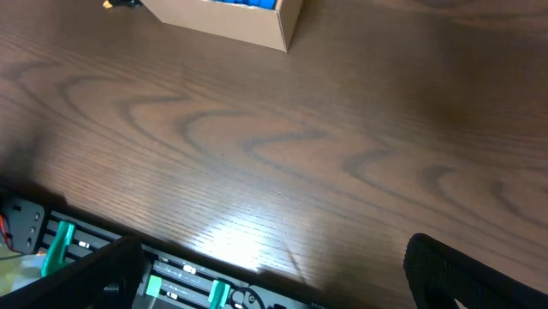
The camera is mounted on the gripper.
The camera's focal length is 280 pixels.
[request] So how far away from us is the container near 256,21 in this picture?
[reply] Around 12.3 in.
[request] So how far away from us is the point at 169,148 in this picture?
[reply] Around 15.3 in.
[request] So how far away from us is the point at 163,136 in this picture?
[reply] Around 15.4 in.
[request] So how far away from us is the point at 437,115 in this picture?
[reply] Around 13.5 in.
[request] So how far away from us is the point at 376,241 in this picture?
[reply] Around 13.6 in.
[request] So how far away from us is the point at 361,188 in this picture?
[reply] Around 13.8 in.
